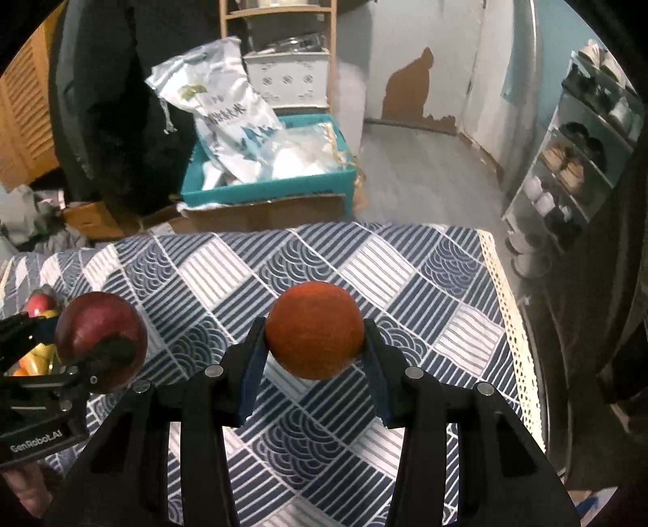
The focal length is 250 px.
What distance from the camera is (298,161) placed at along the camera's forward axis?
0.479m

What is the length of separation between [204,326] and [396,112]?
1.618 m

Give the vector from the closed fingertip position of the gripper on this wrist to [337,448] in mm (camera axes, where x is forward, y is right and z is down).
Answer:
(69, 24, 149)

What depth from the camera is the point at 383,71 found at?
1.100 metres

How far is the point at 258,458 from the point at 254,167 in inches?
19.80

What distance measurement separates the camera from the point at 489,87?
0.950m

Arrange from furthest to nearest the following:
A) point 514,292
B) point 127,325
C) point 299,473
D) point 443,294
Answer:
point 514,292, point 443,294, point 299,473, point 127,325

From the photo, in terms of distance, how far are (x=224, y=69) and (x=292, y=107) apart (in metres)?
0.236

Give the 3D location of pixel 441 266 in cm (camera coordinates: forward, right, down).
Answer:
(30.6, 17.2, 0.6)

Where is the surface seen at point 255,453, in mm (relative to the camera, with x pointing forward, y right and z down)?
(193, -58, 192)

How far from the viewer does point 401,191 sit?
0.995 meters

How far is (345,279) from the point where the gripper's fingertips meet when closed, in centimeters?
17.9

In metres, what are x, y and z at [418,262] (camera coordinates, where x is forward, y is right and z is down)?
(0.310, 0.139, 0.000)

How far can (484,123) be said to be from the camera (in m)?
1.123

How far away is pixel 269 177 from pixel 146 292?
0.318m

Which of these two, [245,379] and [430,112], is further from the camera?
[430,112]

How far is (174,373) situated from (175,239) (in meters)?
0.185

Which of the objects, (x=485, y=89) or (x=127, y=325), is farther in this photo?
(x=485, y=89)

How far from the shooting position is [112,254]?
11.93 inches

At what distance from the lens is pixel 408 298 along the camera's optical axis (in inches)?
11.47

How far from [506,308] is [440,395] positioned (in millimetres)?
284

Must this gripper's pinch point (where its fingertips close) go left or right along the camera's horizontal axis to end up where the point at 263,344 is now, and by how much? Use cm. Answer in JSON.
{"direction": "left", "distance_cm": 2.2}

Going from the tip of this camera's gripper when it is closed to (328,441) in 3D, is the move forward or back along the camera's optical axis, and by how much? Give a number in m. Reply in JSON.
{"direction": "forward", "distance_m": 0.075}

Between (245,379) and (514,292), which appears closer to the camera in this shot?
(245,379)

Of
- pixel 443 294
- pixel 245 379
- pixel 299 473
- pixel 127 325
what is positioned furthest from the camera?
pixel 443 294

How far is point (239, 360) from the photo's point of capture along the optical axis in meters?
0.081

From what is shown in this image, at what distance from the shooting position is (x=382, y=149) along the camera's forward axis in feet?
3.960
